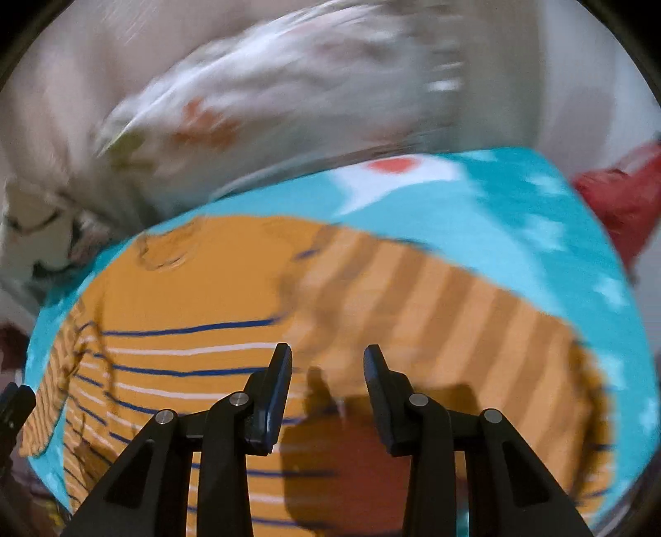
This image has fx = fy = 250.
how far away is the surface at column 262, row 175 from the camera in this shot 32.0 cm
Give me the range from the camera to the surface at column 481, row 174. 25.7 cm
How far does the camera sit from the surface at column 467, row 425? 6.5 cm
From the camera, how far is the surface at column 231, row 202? 31.0 cm
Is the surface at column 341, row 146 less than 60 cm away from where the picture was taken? yes
